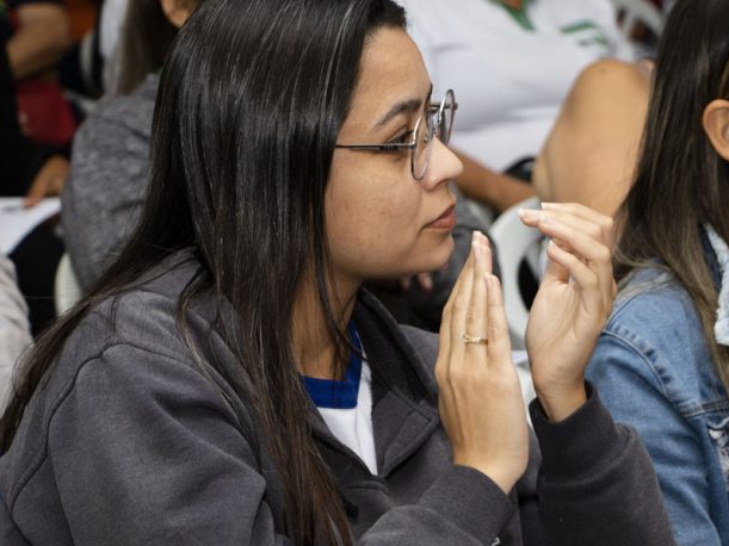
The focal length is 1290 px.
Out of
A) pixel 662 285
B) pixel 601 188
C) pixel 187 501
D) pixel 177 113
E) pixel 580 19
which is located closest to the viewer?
pixel 187 501

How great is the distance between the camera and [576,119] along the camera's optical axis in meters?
2.28

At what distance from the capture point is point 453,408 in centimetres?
128

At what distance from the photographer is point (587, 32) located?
3.41 meters

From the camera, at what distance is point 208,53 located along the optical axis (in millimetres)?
1312

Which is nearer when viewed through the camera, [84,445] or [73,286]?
[84,445]

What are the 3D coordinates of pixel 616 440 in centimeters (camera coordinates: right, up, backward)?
(25, -17, -130)

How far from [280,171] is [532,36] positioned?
2145mm

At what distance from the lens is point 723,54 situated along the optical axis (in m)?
1.68

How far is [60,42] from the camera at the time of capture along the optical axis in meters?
3.67

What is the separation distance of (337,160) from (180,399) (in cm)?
31

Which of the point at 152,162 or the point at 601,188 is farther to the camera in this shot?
the point at 601,188

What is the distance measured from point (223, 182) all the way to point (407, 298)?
110 centimetres

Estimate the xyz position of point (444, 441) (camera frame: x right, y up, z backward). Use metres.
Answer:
(0.09, -0.18, -1.41)

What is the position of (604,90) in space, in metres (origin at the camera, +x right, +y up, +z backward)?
(0.43, 0.32, -2.28)

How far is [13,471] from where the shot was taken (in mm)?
1233

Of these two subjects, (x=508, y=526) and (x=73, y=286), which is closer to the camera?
(x=508, y=526)

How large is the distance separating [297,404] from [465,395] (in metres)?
0.16

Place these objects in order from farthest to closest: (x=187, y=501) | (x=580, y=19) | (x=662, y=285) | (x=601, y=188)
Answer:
(x=580, y=19) → (x=601, y=188) → (x=662, y=285) → (x=187, y=501)

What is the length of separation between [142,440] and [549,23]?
2491 mm

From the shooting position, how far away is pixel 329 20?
4.32ft

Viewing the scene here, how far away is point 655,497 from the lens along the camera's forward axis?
132 centimetres

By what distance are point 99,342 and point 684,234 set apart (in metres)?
0.82
